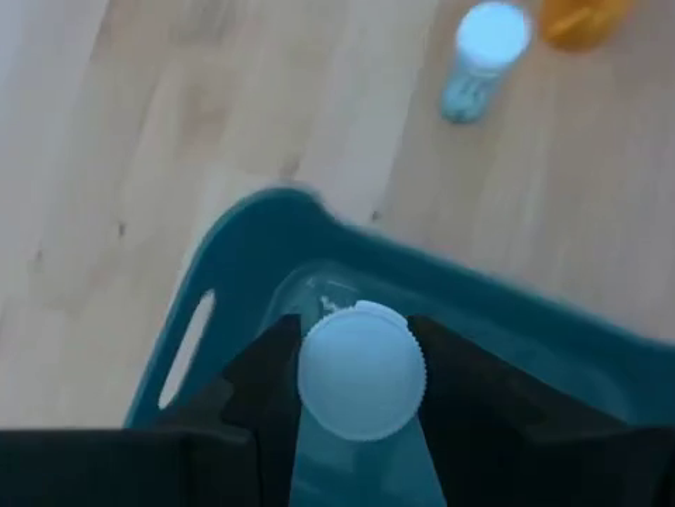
What's the depth of point (58, 172) in this frame?
25.1 cm
Guess how far point (352, 257) is from the lens.
21.6 cm
How far does the camera sit from point (26, 41)?
26.3 cm
Is it point (68, 71) or point (318, 486) that's farther from the camera?
point (68, 71)
Compute the depth of point (497, 216) in camera coordinates.
23.0 cm
What is the direct line distance between point (68, 71) and point (58, 172)?
6.1 cm
